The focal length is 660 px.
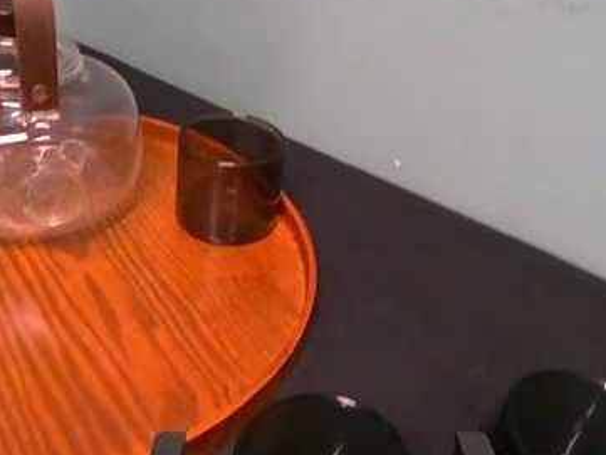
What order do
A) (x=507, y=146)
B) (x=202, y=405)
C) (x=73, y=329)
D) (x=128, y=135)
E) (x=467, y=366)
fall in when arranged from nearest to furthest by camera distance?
(x=202, y=405)
(x=73, y=329)
(x=467, y=366)
(x=128, y=135)
(x=507, y=146)

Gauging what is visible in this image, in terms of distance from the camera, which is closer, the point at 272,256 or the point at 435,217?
the point at 272,256

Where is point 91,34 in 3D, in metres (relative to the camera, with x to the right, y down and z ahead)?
(-0.209, -0.190, 0.657)

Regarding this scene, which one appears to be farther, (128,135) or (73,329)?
(128,135)

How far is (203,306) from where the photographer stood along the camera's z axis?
36.0 cm

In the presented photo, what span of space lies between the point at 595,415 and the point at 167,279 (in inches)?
9.00

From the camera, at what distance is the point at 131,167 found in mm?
409

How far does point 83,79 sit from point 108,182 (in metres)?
0.061

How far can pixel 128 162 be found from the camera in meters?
0.403

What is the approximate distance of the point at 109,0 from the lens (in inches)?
24.68

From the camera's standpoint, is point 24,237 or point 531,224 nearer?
point 24,237

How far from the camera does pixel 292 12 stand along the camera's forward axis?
0.518 meters

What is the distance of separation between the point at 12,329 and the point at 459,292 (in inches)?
10.03

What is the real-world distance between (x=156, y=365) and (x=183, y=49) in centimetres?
36.0

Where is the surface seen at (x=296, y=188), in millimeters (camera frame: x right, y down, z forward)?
(-5, -28, 487)

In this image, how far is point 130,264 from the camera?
1.249 ft

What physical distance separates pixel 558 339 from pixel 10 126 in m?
0.327

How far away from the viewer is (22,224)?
1.191 ft

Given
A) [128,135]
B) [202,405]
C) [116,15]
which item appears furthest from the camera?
[116,15]

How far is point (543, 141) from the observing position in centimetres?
44.7

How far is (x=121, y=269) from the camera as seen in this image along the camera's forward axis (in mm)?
375

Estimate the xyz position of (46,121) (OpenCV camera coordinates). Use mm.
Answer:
(-137, -56, 353)

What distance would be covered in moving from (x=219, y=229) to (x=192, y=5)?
0.260m
